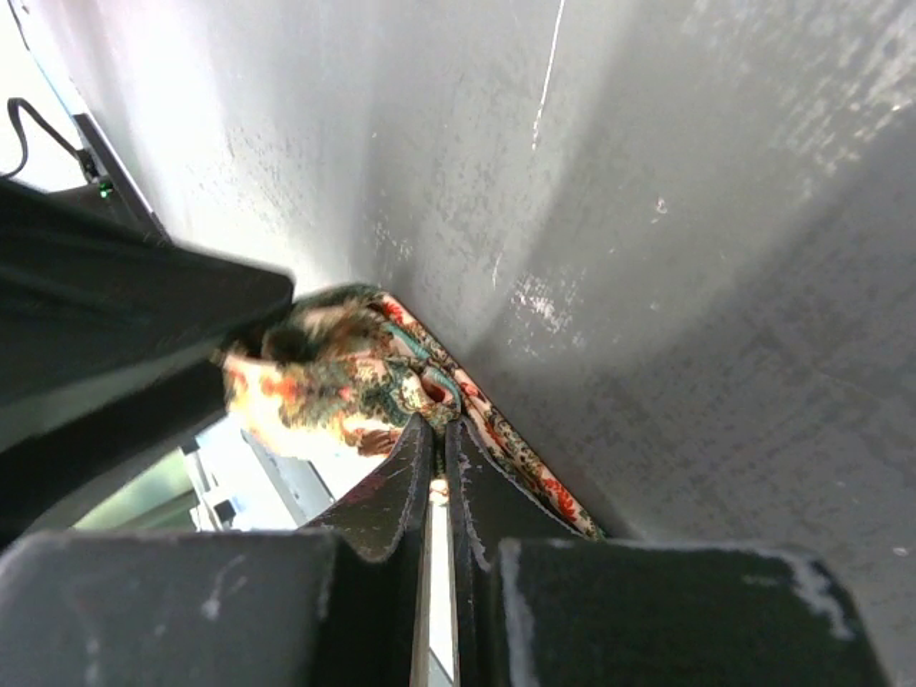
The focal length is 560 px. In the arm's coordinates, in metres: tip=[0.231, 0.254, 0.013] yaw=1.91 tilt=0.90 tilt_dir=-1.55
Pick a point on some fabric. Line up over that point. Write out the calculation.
Fabric: at (341, 372)
Spot straight below the gripper: (459, 415)
Gap right in the image ≈ -0.019 m
Gap up in the image ≈ 0.016 m
Image right, in the arm's axes = (cos(yaw), sin(yaw)) = (cos(1.91), sin(1.91)) = (-0.333, 0.943)
Image up, in the arm's axes = (-sin(yaw), cos(yaw)) = (-0.943, -0.333)
Move = gap right × image right + gap up × image up = -0.019 × (-0.333, 0.943) + 0.016 × (-0.943, -0.333) = (-0.009, -0.023) m
New position = tip + move = (0.231, 0.254) + (-0.009, -0.023) = (0.222, 0.231) m
Distance to move = √((-0.009)² + (-0.023)²) = 0.025 m
Already lined up (within 0.02 m)? 0.025 ≥ 0.02, so no
